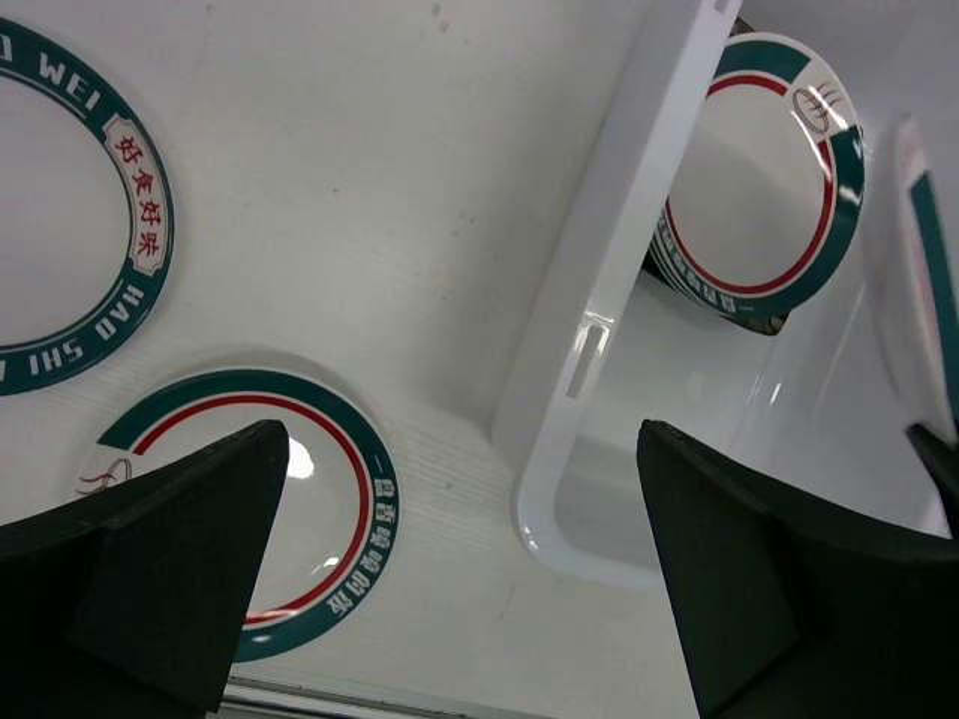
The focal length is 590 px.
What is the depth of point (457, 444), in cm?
42.7
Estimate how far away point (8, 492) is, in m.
0.34
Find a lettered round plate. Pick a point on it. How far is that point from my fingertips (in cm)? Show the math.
Where the fingertips would meet: pixel (460, 431), depth ≈ 14.9 cm
Lettered round plate: pixel (760, 216), depth ≈ 44.9 cm
Ahead = object depth - fingertip depth = 44.9 - 14.9 = 30.0 cm
Right of the fingertips ≈ 22.0 cm
Down from the fingertips ≈ -13.3 cm
Distance = √(ahead² + right² + down²) = √(30.0² + 22.0² + (-13.3)²) = 39.5 cm
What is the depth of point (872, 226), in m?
0.50
